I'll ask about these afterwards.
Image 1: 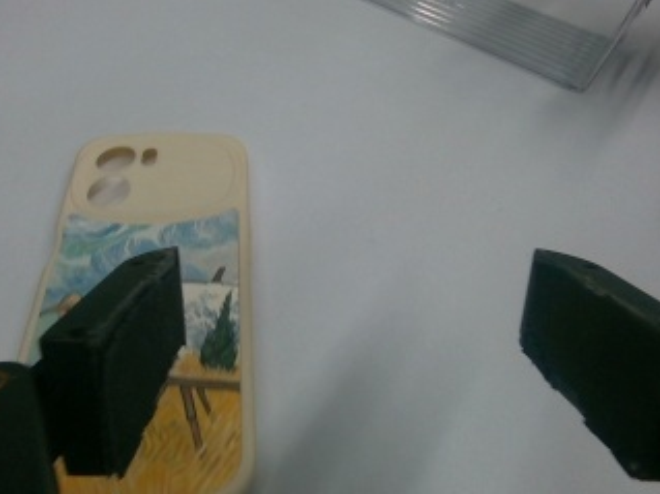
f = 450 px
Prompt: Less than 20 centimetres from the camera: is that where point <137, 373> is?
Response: yes

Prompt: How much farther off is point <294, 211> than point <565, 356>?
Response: 13.7 centimetres

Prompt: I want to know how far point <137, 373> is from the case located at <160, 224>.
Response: 13.7 centimetres

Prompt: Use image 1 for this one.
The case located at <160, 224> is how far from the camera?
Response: 20.0 centimetres

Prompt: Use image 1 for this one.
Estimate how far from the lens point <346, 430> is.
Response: 16.6 centimetres

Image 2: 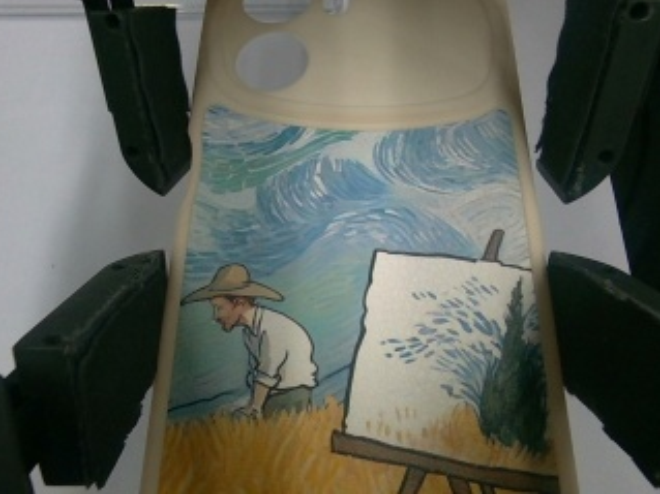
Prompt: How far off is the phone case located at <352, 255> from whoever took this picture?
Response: 8.6 centimetres

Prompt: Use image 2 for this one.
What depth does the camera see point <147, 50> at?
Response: 9.6 centimetres

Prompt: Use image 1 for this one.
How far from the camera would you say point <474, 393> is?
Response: 18.0 centimetres

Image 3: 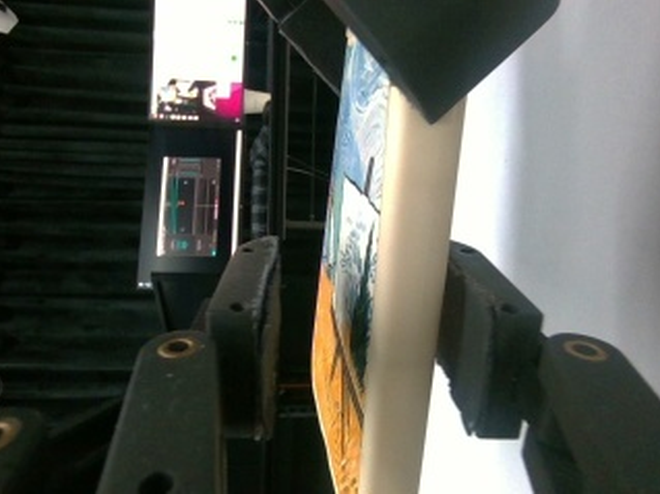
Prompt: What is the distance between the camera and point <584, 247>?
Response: 17.0 centimetres

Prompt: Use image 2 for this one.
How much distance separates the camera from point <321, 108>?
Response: 9.6 centimetres

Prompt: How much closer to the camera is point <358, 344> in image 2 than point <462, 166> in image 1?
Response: 17.6 centimetres

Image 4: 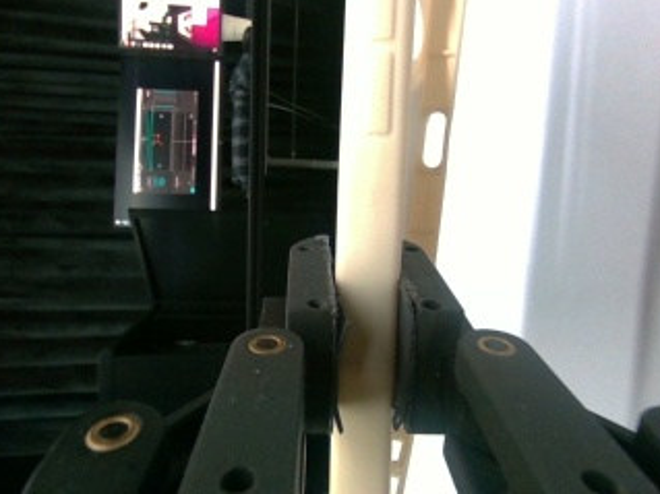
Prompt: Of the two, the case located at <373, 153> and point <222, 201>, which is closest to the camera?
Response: the case located at <373, 153>

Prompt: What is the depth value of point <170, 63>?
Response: 152.4 centimetres

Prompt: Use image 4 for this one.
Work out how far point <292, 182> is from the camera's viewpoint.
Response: 167.1 centimetres

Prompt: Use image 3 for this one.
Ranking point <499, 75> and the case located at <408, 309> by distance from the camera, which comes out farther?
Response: point <499, 75>

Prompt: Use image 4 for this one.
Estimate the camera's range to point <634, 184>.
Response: 15.6 centimetres

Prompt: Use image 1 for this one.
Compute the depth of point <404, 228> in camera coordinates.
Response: 22.5 centimetres

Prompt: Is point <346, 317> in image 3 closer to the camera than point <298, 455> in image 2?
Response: no

